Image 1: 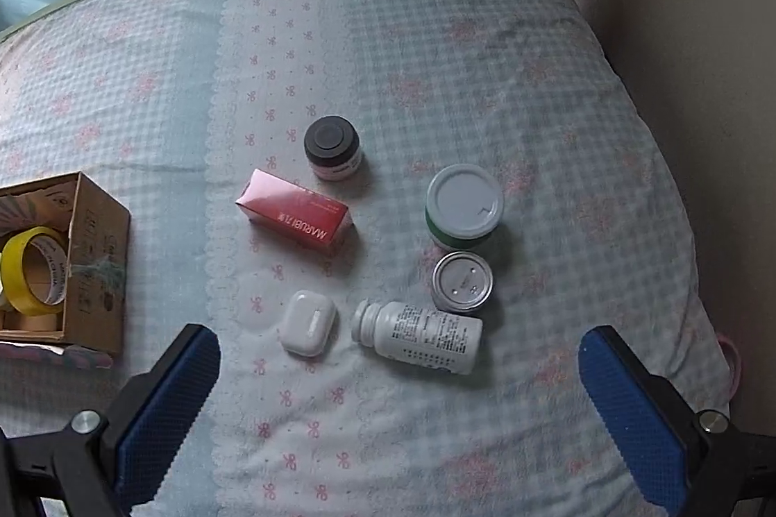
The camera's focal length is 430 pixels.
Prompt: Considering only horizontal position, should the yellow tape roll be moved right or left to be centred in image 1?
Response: Right

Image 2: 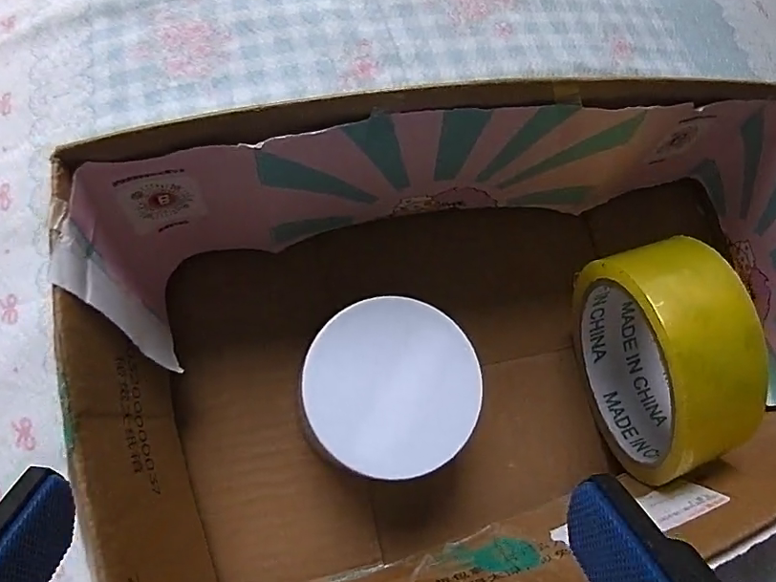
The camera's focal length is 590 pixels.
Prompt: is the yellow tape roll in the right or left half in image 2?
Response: Right

